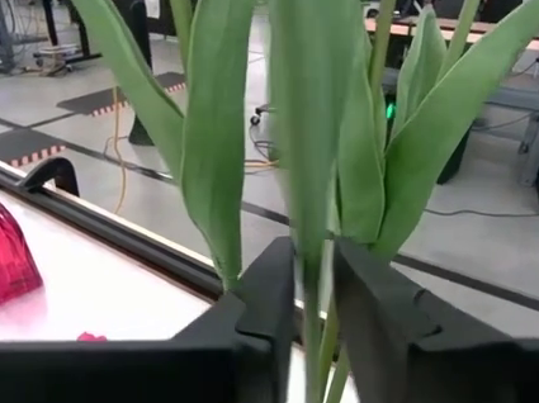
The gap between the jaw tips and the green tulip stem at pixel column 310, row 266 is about 0.2 inches.
